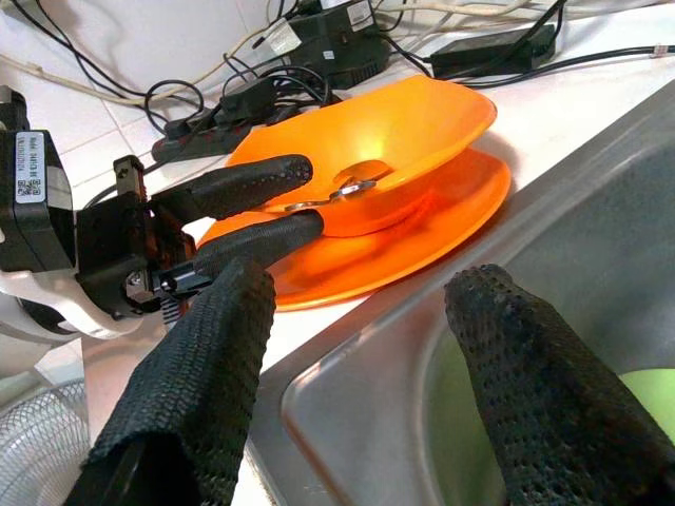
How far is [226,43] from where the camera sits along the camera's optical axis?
72.5cm

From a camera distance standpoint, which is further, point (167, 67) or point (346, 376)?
point (167, 67)

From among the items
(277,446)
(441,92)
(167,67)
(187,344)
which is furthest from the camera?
(167,67)

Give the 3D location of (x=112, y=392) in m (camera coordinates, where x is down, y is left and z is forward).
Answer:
(0.081, 0.126, 0.236)

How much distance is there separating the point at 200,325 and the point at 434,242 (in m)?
0.19

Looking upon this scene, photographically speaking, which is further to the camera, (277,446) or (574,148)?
(574,148)

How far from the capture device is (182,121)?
0.61 metres

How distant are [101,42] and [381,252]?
2.094 ft

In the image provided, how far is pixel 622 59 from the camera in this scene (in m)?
0.40

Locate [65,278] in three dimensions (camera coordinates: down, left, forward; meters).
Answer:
(0.012, 0.112, 0.174)

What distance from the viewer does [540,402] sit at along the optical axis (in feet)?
0.22

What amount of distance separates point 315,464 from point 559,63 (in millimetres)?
432

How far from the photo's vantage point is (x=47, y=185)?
0.14 m

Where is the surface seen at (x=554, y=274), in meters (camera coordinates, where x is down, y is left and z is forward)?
(0.016, -0.133, 0.258)

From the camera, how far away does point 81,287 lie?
183mm

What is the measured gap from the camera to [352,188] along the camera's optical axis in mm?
203

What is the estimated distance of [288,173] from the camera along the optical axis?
0.739 feet

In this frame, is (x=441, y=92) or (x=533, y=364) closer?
(x=533, y=364)

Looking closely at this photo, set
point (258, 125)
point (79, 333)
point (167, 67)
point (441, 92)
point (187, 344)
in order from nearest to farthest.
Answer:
point (187, 344)
point (79, 333)
point (441, 92)
point (258, 125)
point (167, 67)

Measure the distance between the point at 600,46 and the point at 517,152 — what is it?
200 mm

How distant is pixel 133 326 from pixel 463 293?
0.593ft

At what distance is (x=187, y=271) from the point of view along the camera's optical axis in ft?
0.62

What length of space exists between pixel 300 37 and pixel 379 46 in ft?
0.40
